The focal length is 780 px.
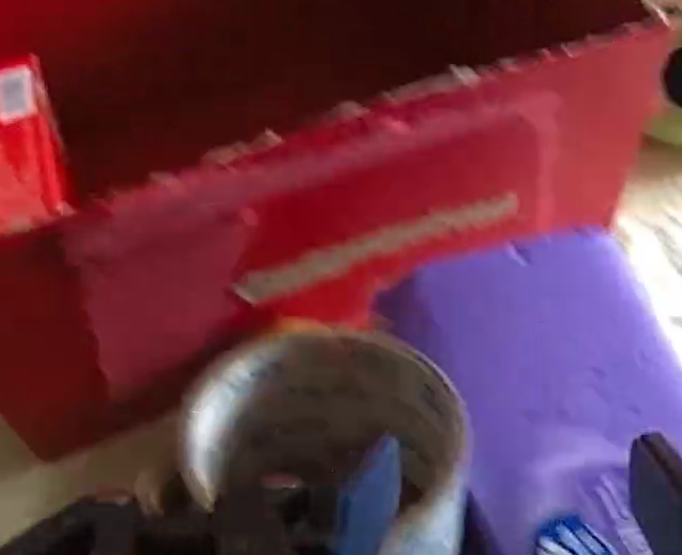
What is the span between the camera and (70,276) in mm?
244

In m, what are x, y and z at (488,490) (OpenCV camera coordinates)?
(0.042, 0.063, 0.223)

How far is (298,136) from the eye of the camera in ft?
0.790

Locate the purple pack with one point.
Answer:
[554,391]

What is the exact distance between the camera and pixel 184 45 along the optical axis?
40.8 centimetres

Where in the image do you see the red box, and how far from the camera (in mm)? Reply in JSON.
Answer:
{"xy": [281, 86], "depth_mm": 445}

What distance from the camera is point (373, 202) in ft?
0.914

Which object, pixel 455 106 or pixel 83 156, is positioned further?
pixel 83 156

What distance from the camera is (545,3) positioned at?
341mm

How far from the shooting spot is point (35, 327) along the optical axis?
254mm

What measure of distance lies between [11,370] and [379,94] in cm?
26.2

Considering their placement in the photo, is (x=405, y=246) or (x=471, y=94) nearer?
(x=471, y=94)

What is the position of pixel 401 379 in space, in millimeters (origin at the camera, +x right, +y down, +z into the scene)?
(18, 31, 238)

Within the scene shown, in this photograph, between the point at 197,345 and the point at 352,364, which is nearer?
the point at 352,364

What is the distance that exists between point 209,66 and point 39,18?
0.345 ft

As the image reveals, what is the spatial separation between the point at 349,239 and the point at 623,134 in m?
0.126

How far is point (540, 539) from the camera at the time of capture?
21.1 cm

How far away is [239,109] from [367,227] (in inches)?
6.99

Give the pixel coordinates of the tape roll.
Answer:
(333, 465)

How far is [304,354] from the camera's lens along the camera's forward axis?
0.810ft
